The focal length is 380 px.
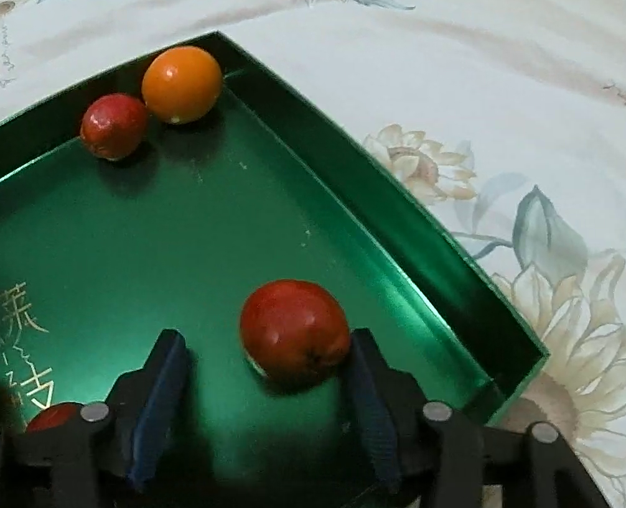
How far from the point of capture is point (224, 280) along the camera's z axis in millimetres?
141

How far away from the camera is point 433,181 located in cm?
16.7

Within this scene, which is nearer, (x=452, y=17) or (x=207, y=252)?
(x=207, y=252)

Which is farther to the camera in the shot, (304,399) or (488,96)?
(488,96)

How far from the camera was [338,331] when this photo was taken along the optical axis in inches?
4.34

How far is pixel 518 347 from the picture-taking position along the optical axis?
114 millimetres

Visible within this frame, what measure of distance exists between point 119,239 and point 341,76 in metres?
0.15

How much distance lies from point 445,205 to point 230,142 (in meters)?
0.10

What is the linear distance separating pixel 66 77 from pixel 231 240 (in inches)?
6.38

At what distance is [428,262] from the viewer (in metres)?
0.14

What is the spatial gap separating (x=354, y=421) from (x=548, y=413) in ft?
0.26

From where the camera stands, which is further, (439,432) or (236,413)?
(236,413)

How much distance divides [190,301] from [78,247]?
0.06 meters

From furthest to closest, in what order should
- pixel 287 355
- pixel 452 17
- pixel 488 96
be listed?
pixel 452 17 → pixel 488 96 → pixel 287 355

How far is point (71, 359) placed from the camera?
0.12 m

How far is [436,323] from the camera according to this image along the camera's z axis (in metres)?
0.14

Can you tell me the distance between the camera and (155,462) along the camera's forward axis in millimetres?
74

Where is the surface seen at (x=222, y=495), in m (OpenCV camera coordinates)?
(-0.026, 0.078, 0.103)

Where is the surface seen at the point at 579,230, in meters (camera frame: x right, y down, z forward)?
(0.134, -0.010, 0.158)

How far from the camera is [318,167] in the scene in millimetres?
166

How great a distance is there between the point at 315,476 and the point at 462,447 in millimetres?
61

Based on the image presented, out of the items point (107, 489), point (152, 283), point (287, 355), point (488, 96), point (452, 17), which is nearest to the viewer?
point (107, 489)

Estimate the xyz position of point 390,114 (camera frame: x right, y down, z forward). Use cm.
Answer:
(4.2, -7.2, 18.8)
